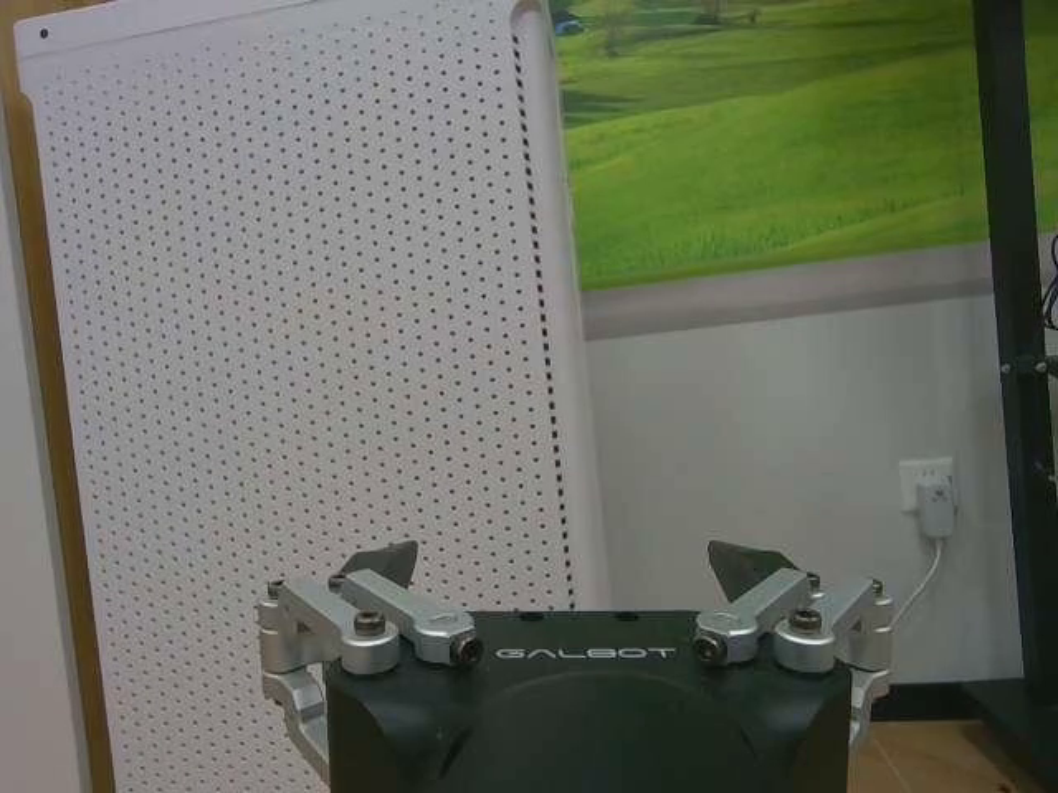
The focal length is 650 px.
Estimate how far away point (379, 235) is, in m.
0.63
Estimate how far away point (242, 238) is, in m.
0.65
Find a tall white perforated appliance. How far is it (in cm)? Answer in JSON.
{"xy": [300, 331], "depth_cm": 64.8}
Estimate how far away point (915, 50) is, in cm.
103.1
